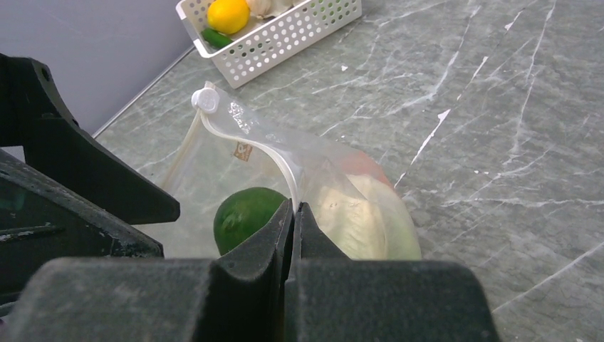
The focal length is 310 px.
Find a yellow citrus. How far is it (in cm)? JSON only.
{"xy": [223, 24], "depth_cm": 57.9}
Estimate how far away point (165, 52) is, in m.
0.661
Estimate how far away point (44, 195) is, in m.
0.102
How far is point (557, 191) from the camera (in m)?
0.332
